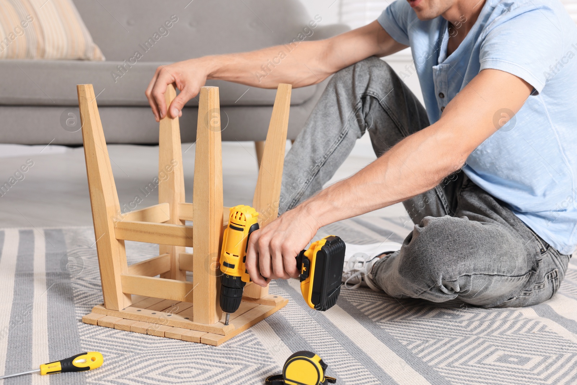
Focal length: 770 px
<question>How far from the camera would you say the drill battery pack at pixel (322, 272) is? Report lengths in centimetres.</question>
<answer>116.0 centimetres</answer>
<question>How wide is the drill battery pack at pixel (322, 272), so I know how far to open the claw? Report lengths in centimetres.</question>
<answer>7.1 centimetres</answer>
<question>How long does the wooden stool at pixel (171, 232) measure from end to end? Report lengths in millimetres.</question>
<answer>435 millimetres</answer>
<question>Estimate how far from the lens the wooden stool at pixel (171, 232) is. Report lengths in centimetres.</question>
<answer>130.6 centimetres</answer>
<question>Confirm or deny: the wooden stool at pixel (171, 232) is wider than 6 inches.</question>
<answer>Yes</answer>
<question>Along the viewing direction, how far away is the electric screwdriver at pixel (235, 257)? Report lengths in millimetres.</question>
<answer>1239 millimetres</answer>
